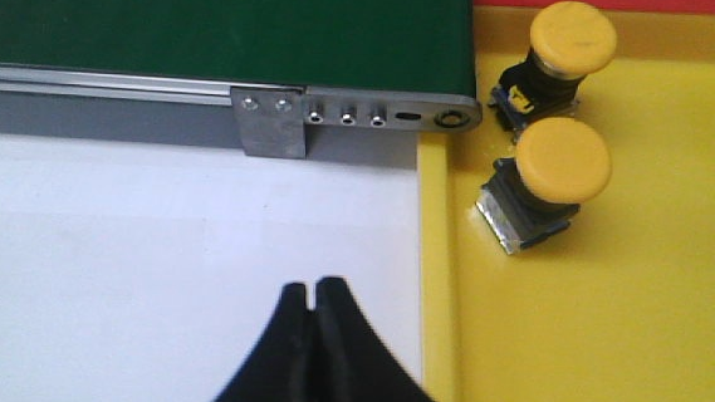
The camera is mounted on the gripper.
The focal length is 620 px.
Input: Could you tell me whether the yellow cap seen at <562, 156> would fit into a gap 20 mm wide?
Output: no
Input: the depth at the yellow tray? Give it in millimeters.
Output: roughly 293 mm
